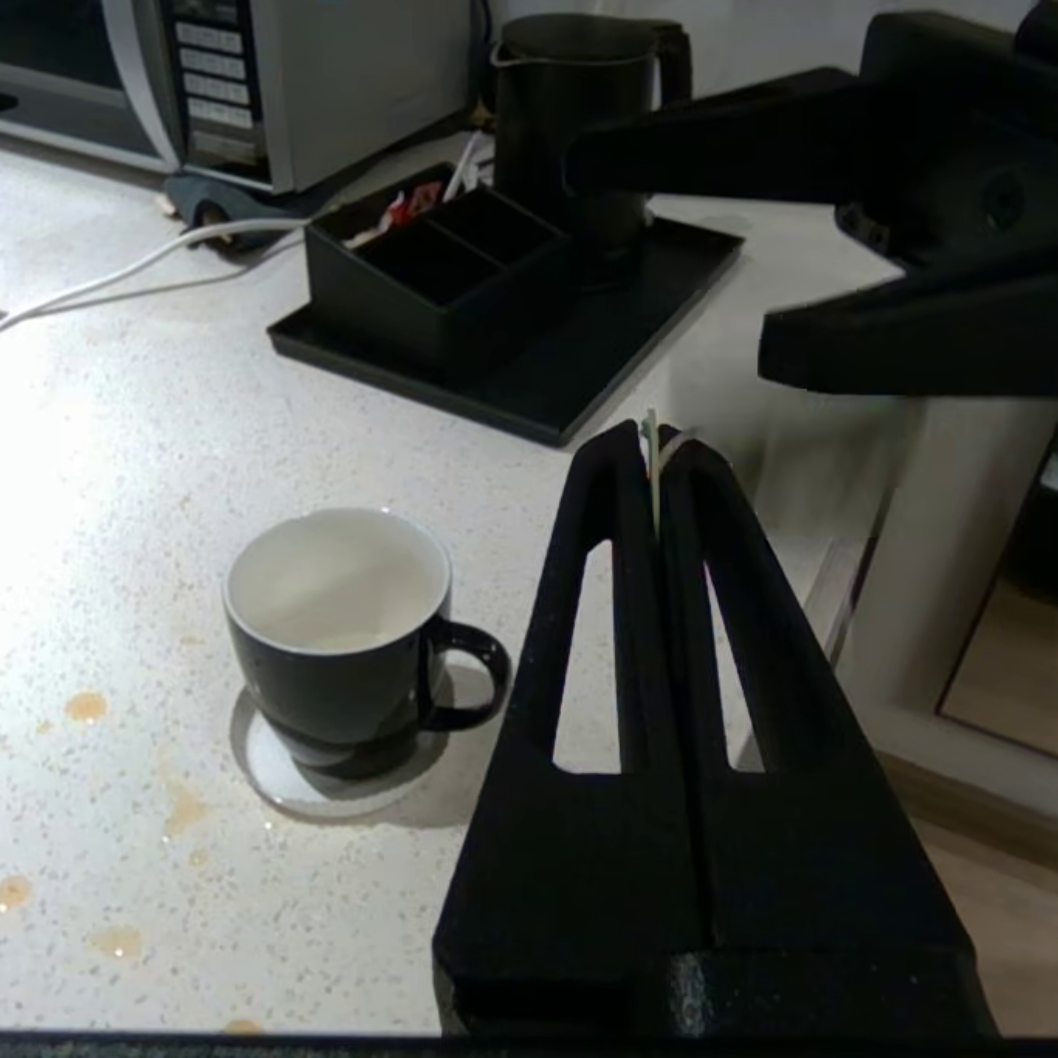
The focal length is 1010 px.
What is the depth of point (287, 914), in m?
0.398
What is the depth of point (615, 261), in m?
0.812
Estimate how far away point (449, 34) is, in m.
1.028
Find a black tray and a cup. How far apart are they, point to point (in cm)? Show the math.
Black tray: pixel (541, 394), depth ≈ 69.0 cm
Cup: pixel (335, 587), depth ≈ 41.7 cm
Difference in the image plane ≈ 13.8 cm
Depth difference = 69.0 − 41.7 = 27.3 cm
Total distance = √(difference in the image plane² + depth difference²) = √(13.8² + 27.3²) = 30.6 cm
